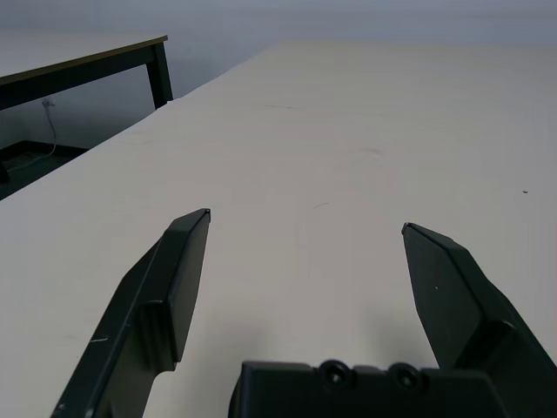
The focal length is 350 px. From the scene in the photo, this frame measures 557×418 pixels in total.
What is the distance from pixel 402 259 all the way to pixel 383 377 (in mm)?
164

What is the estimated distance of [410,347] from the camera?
0.533ft

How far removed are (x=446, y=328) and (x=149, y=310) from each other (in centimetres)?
7.8

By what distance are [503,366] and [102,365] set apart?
0.086 m

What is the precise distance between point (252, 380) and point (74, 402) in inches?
1.19

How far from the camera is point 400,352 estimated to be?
6.32 inches

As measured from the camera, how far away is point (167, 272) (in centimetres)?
8.6

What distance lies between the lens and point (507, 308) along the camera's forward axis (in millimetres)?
81

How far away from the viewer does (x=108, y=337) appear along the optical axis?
0.226 feet

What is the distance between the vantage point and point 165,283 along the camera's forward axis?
83 mm

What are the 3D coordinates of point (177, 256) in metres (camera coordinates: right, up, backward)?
(-0.027, -0.012, -0.092)

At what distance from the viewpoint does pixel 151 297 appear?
0.259 feet

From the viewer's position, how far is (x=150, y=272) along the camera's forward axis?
0.086 m

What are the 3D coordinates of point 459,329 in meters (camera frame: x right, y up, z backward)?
(0.046, -0.030, -0.089)

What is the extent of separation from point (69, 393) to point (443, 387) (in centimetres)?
6.4

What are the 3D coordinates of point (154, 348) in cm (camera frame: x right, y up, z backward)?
(-3.0, -3.3, -8.3)

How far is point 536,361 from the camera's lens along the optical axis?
71 millimetres
